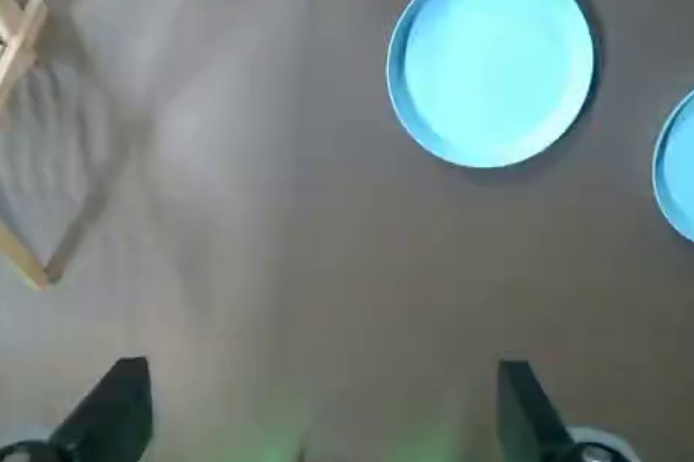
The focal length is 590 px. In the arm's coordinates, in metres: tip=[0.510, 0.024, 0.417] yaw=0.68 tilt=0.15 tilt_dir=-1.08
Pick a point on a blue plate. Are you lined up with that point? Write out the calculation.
Blue plate: pixel (491, 53)
Going straight down, the gripper lands at: (365, 101)
Offset right in the image ≈ 0.116 m
Offset up in the image ≈ 0.044 m
Image right, in the arm's axes = (cos(yaw), sin(yaw)) = (cos(0.68), sin(0.68)) = (0.778, 0.629)
Image up, in the arm's axes = (-sin(yaw), cos(yaw)) = (-0.629, 0.778)
Move = offset right · image right + offset up · image up = 0.116 · (0.778, 0.629) + 0.044 · (-0.629, 0.778) = (0.063, 0.107) m
Goal = tip + move = (0.510, 0.024) + (0.063, 0.107) = (0.573, 0.131) m
Length of the move = √(0.063² + 0.107²) = 0.124 m
Lined up (within 0.02 m)? 0.124 ≥ 0.02, so no
